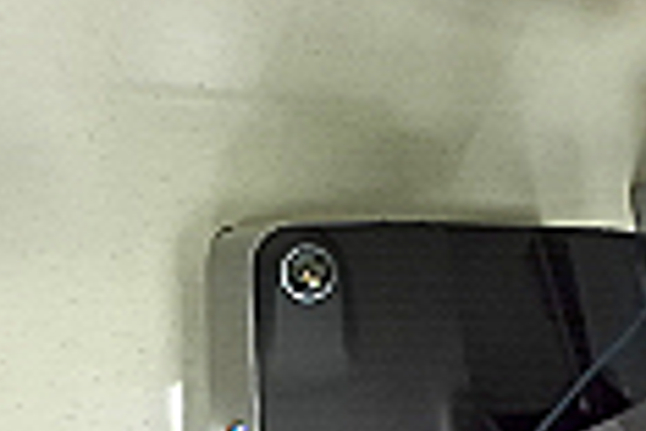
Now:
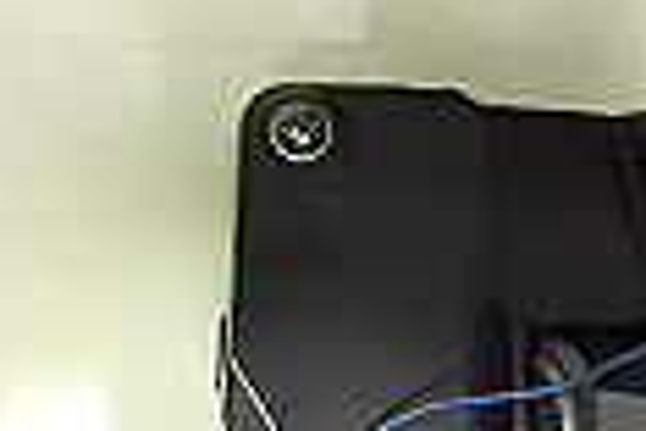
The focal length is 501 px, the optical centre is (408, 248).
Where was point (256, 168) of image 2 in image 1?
[270, 309]
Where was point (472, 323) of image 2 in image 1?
[458, 429]
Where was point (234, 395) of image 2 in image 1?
out of view
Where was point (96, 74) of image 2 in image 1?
[21, 166]
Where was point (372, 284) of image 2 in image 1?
[377, 405]
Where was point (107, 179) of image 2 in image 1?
[38, 280]
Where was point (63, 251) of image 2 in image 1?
out of view
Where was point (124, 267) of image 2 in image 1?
[61, 375]
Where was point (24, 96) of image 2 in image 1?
out of view
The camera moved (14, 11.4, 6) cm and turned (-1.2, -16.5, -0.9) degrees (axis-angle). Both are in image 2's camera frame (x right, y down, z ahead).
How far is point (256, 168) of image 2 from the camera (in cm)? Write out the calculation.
In image 1: (270, 309)
Lens distortion: small
Corrected for the turn = (270, 309) rotated by (1.2, 16.5, 0.9) degrees = (417, 295)
Shift in x = 417 - 256 = 161 px
Pixels from centre = 417 - 408 = 9 px
Depth = (focal length * move right - pixels from centre * move ahead) / shift = (501 * 14 - 9 * 6) / 161 = (7014 - 54) / 161 = 6960 / 161 = 43.2 cm
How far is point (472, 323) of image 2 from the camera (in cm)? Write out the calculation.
In image 1: (458, 429)
Lens distortion: small
Corrected for the turn = (458, 429) rotated by (1.2, 16.5, 0.9) degrees = (608, 432)
Shift in x = 608 - 472 = 136 px
Pixels from centre = 608 - 408 = 200 px
Depth = (focal length * move right - pixels from centre * move ahead) / shift = (501 * 14 - 200 * 6) / 136 = (7014 - 1200) / 136 = 5814 / 136 = 42.8 cm
